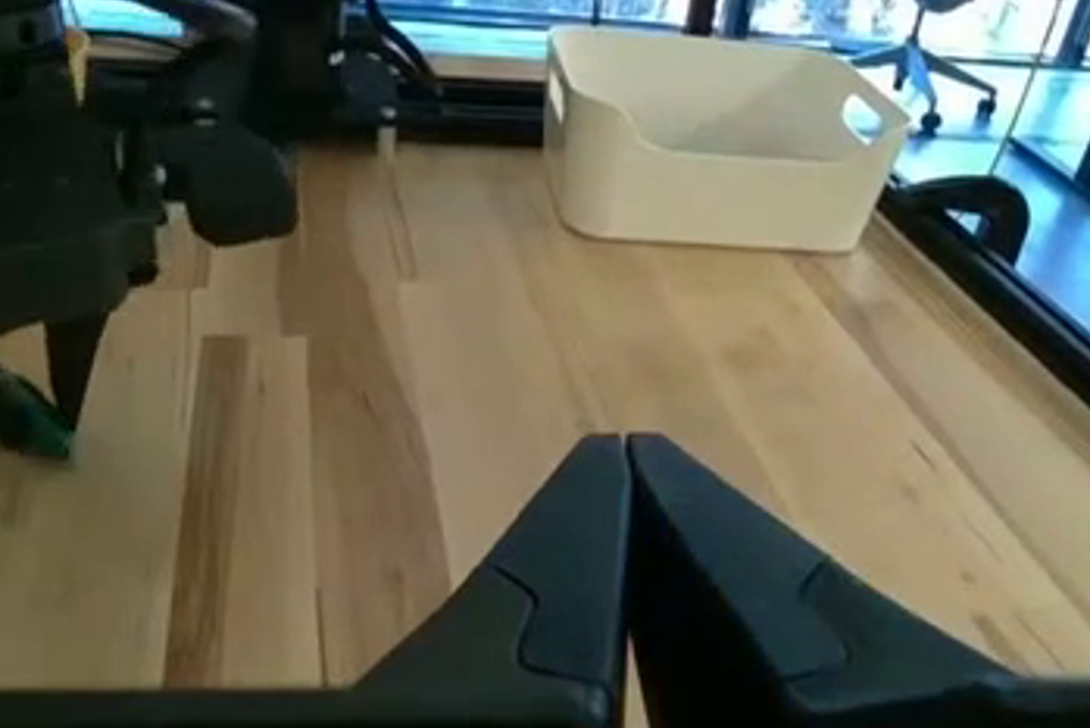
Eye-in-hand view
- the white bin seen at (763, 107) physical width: 7.6 inches
